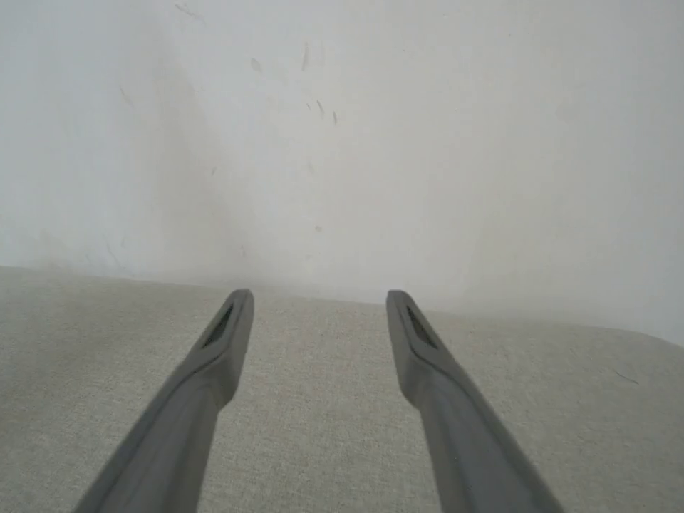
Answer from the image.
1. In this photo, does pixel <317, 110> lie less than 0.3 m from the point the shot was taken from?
no
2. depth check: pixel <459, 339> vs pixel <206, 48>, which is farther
pixel <206, 48>
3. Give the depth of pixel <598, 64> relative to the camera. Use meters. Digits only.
0.373
